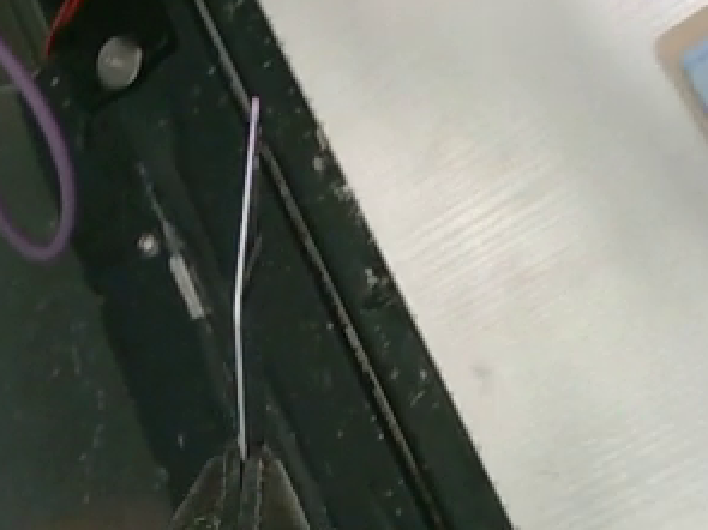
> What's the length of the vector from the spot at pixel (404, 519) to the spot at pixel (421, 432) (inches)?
1.5 inches
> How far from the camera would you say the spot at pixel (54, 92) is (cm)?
53.3 centimeters
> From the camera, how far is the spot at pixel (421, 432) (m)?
0.412 meters
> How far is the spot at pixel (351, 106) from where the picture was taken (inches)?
17.4 inches
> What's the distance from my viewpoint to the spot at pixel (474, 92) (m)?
0.414 meters
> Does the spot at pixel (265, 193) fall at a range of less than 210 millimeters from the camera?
no
